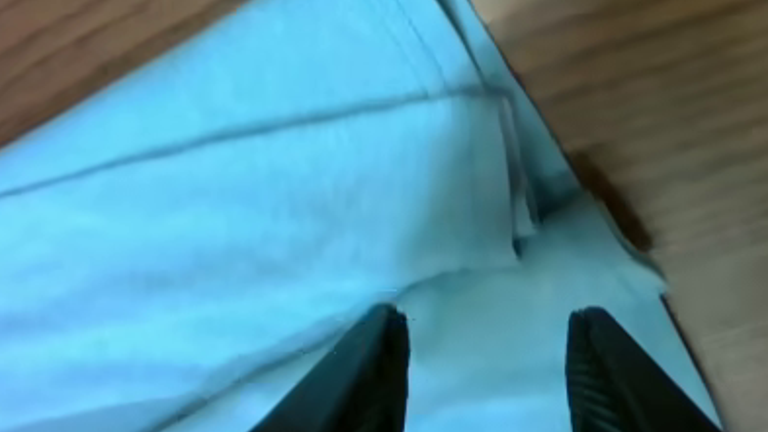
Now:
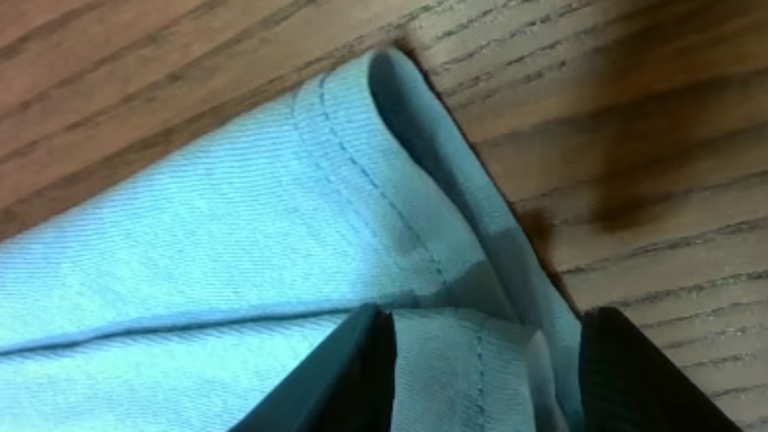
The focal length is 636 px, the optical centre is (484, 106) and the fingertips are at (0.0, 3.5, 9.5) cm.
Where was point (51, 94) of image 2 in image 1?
out of view
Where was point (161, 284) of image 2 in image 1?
[242, 101]
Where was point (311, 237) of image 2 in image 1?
[354, 53]
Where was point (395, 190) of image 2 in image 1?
[412, 10]
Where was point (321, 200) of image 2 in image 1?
[363, 19]
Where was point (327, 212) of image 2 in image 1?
[367, 28]
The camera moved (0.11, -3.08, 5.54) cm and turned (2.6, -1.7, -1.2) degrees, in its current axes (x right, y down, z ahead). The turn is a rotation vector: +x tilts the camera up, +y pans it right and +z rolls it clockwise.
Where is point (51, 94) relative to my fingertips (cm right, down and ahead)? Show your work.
In image 1: out of view, so can't triangulate
Estimated depth ≈ 12.3 cm
Right of the camera = (x - centre x) · depth / focal length = (51 - 484) · 12.3 / 636 = -8.4 cm
Down from the camera = (y - centre y) · depth / focal length = (94 - 106) · 12.3 / 636 = -0.2 cm
Offset = (right, down, depth) - fingertips = (-8.4, -0.2, 12.3) - (0.0, 3.5, 9.5) = (-8.4, -3.7, 2.8) cm
Is that point where the fingertips would close? no
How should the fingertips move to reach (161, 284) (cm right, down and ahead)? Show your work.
In image 1: (242, 101)
Lens distortion: small
Corrected for the turn = (242, 101) rotated by (-2.6, 1.7, 1.2) degrees = (263, 125)
Parallax in y = 125 - 284 = -159 px
Pixels from centre = 125 - 106 = 19 px
Depth = (focal length · move down - pixels from centre · move ahead) / parallax = (636 · (-3.08) - 19 · 5.54) / (-159) = (-1958.88 - 105.26) / (-159) = -2064.14 / (-159) = 13.0 cm
Right of the camera = (x - centre x) · depth / focal length = (161 - 484) · 13.0 / 636 = -6.6 cm
Down from the camera = (y - centre y) · depth / focal length = (284 - 106) · 13.0 / 636 = 3.6 cm
Offset = (right, down, depth) - fingertips = (-6.6, 3.6, 13.0) - (0.0, 3.5, 9.5) = (-6.6, 0.1, 3.5) cm
Is that point where the fingertips would close? no
